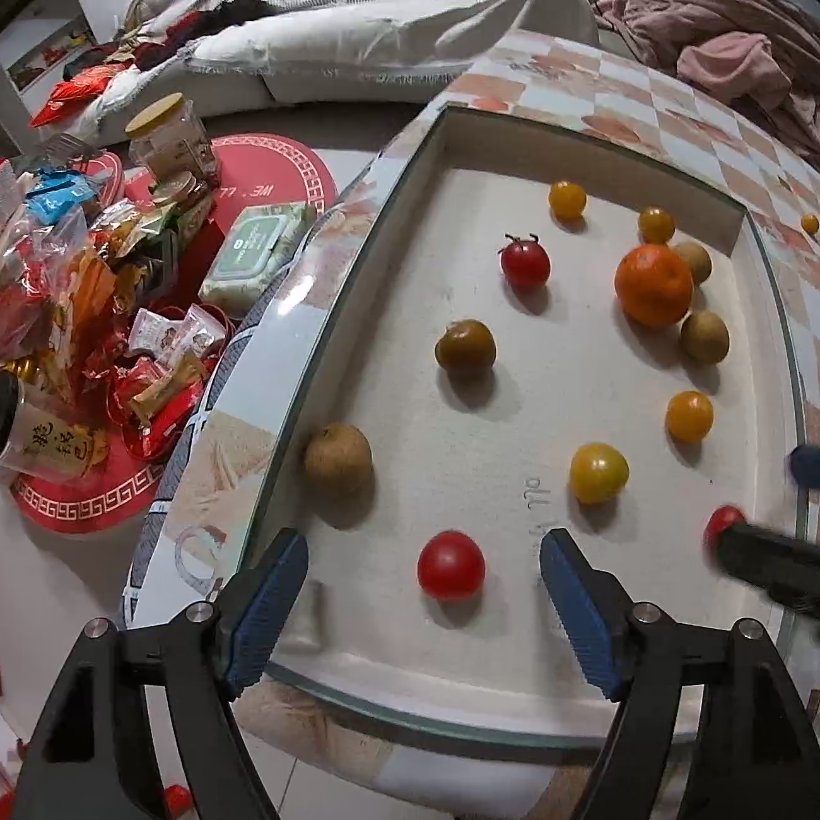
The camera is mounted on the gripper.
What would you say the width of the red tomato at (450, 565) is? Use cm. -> I'd put it at 2.2 centimeters.
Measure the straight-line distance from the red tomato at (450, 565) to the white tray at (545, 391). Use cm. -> The distance is about 7.9 centimeters.
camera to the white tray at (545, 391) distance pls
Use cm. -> 15.1 centimeters.
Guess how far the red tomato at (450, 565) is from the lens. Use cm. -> Its depth is about 11.6 centimeters.
